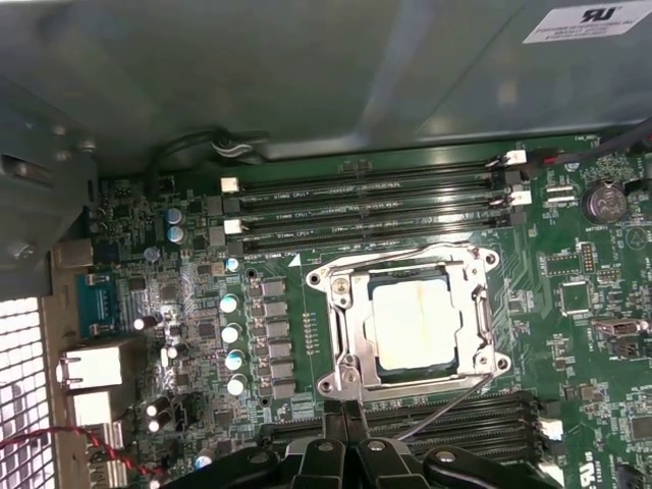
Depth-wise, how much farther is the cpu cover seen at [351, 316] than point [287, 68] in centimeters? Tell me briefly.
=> By about 7.9 cm.
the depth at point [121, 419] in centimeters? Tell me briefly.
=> About 19.0 cm.
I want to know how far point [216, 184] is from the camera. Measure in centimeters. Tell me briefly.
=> It's about 20.9 cm away.
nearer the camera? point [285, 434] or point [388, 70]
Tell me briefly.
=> Point [388, 70] is nearer the lens.
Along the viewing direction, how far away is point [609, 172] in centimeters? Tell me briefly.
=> 22.0 cm, roughly.
